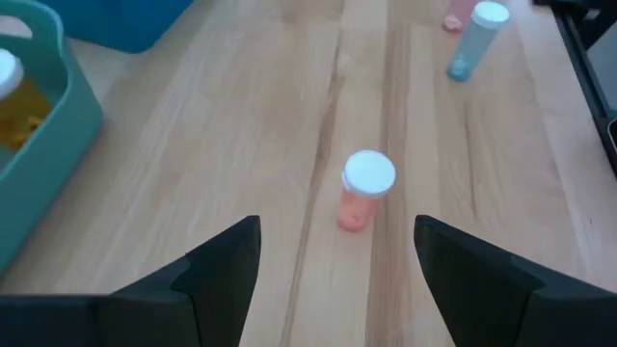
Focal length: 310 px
(1) If a cursor that belongs on the orange medicine bottle at (24, 104) sat on the pink medicine bottle at (369, 173) instead, which way would it be off, right or left?
Solution: Right.
(2) If the orange medicine bottle at (24, 104) were knocked straight sideways toward the closer of the photo's left and right edges, which edge would it head for, right or left?
Solution: Left.
(3) Reading the image from its top edge downward, does the pink medicine bottle at (369, 173) come after the orange medicine bottle at (24, 104)?
Solution: Yes.
